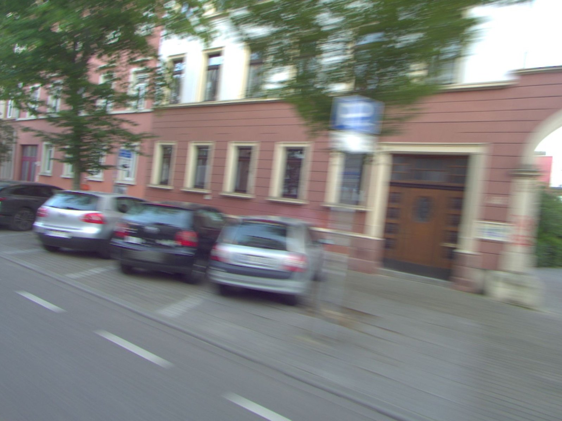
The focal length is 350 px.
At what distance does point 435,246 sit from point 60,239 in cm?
911

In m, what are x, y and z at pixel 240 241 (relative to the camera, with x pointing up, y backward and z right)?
(-0.49, -5.64, -0.65)

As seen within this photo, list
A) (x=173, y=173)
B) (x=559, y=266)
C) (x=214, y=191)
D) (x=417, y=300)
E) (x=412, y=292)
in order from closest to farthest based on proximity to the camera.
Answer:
(x=417, y=300), (x=412, y=292), (x=214, y=191), (x=173, y=173), (x=559, y=266)

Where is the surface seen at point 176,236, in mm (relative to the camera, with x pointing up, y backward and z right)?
(-452, -6256, -1867)

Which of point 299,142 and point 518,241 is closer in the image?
point 518,241

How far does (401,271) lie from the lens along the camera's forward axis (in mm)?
9743

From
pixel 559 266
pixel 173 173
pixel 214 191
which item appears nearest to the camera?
pixel 214 191

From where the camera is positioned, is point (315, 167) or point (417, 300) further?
point (315, 167)

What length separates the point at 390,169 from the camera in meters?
10.4

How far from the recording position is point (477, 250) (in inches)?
337

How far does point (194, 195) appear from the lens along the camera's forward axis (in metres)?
14.1

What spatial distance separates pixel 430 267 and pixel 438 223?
1.18 metres

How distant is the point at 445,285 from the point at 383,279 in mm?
1588

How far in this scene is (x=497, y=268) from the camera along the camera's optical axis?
27.2ft

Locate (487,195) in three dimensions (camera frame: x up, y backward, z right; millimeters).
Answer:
(365, -8515, 5163)

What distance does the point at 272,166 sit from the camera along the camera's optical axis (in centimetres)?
1208

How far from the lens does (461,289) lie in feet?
28.1

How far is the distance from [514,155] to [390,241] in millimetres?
3707

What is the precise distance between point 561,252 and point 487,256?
65.3 ft

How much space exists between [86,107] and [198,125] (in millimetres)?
4820

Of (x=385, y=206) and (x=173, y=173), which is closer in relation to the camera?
(x=385, y=206)

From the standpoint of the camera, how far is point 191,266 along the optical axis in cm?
625

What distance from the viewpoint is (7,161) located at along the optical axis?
25.2 metres
